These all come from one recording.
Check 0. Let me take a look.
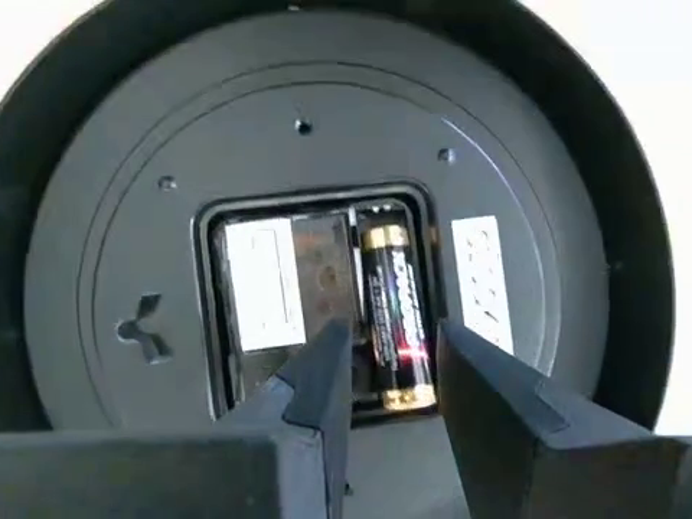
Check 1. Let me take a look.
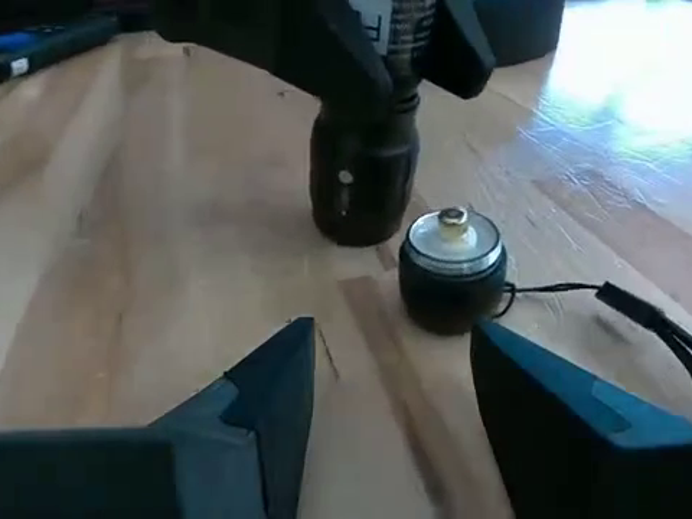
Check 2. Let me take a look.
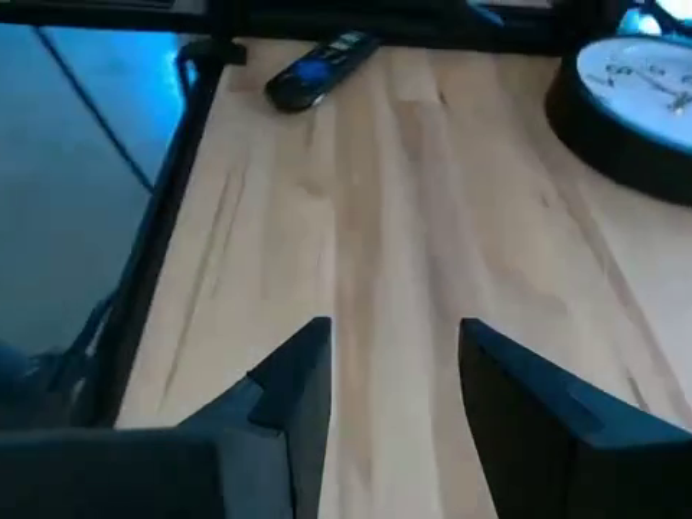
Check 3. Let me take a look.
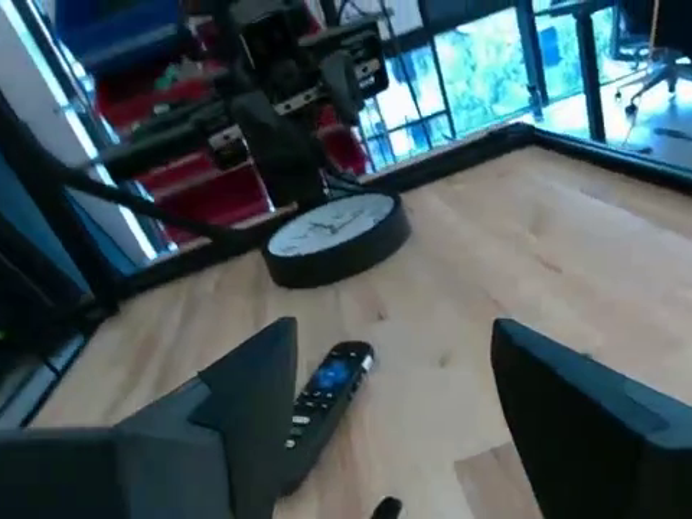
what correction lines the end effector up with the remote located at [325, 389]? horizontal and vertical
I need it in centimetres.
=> left: 3.8, then down: 15.9
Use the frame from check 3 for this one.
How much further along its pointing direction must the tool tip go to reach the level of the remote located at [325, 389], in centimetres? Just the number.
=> 20.1
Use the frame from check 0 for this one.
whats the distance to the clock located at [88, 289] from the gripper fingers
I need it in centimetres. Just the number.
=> 9.4
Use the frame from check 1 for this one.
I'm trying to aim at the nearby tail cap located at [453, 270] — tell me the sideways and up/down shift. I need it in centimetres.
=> right: 1.2, then up: 1.3
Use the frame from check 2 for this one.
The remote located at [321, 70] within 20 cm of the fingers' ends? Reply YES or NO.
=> NO
